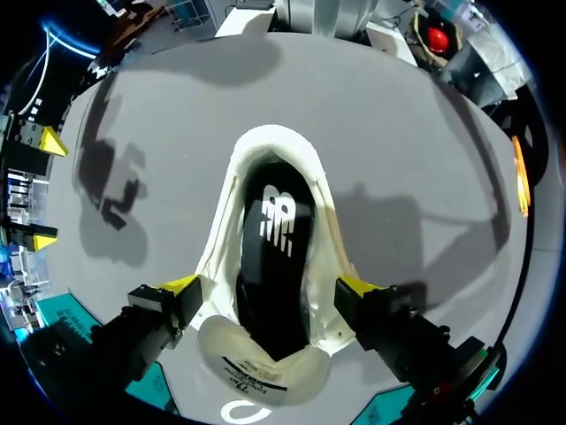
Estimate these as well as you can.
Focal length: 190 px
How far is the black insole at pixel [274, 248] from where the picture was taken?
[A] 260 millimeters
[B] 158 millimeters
[B] 158 millimeters

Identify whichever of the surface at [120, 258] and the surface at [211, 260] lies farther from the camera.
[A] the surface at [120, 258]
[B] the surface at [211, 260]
[A] the surface at [120, 258]

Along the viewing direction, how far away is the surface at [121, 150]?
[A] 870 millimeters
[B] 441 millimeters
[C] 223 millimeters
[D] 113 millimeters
[C] 223 millimeters

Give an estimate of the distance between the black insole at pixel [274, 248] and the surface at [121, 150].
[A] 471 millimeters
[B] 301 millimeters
[B] 301 millimeters

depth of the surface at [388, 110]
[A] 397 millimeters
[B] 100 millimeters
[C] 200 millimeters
[C] 200 millimeters

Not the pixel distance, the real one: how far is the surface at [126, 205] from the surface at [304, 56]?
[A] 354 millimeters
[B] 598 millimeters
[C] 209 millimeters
[A] 354 millimeters

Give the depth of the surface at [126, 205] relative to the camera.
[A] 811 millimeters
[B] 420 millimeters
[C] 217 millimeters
[C] 217 millimeters

